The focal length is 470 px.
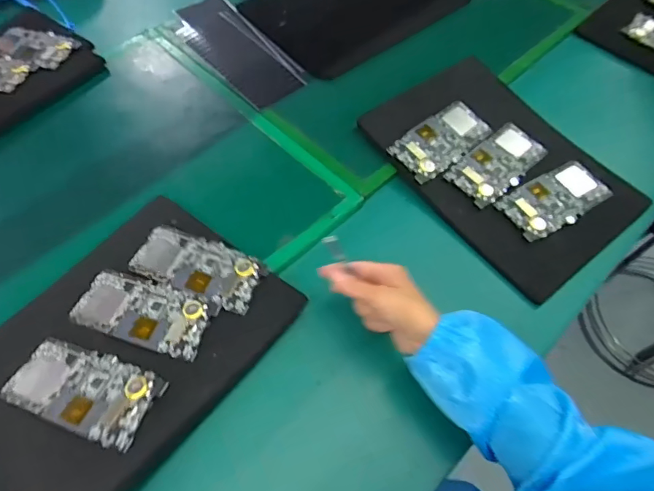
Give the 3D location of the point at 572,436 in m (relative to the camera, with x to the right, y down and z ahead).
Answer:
(0.217, 0.169, 0.425)

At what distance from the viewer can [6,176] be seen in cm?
63.1

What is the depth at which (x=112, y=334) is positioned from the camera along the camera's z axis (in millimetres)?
488

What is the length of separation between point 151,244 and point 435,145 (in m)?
0.40

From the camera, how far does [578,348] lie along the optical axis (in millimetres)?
1343

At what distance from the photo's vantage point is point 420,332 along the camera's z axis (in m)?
0.45

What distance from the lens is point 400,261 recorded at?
69.6 cm

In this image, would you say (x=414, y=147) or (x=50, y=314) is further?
(x=414, y=147)

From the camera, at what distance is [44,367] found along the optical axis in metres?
0.46

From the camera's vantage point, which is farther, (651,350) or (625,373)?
(625,373)

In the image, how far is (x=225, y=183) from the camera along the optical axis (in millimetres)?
649

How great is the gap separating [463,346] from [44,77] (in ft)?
2.37

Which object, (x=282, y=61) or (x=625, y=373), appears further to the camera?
(x=625, y=373)

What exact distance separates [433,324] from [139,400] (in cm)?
28.6

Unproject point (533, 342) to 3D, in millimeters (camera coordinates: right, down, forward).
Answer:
(262, 123, 609)

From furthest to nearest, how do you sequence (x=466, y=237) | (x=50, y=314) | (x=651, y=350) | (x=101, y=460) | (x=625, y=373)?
(x=625, y=373) > (x=651, y=350) > (x=466, y=237) > (x=50, y=314) > (x=101, y=460)

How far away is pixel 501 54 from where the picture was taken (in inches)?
29.84

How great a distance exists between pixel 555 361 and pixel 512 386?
43.41 inches

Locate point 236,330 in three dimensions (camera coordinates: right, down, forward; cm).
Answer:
(-9.9, 9.3, 50.8)

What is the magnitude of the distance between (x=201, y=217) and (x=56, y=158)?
9.39 inches

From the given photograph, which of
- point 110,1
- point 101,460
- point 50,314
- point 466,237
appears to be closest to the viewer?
point 101,460

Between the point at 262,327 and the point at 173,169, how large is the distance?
0.29m

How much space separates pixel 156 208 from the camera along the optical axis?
1.933 ft
